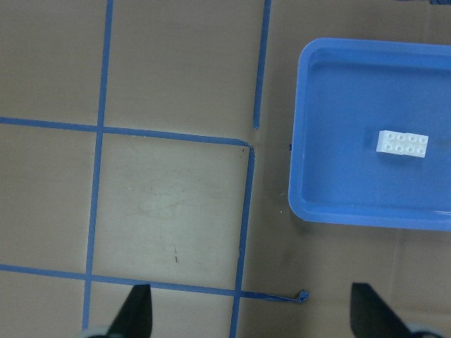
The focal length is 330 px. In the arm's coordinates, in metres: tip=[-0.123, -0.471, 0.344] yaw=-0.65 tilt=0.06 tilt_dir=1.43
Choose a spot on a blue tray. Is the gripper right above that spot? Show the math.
Blue tray: at (361, 88)
Where the gripper would land: (242, 194)
Offset right in the picture ≈ 0.181 m
Offset up in the picture ≈ 0.160 m
Picture right, in the arm's axes = (cos(yaw), sin(yaw)) = (cos(-0.65), sin(-0.65)) = (0.796, -0.605)
Picture up, in the arm's axes = (-sin(yaw), cos(yaw)) = (0.605, 0.796)
Move = offset right · picture right + offset up · picture up = 0.181 · (0.796, -0.605) + 0.160 · (0.605, 0.796) = (0.241, 0.018) m
New position = tip + move = (-0.123, -0.471) + (0.241, 0.018) = (0.118, -0.453) m
Length of the move = √(0.241² + 0.018²) = 0.242 m
Lined up (within 0.02 m)? 0.242 ≥ 0.02, so no
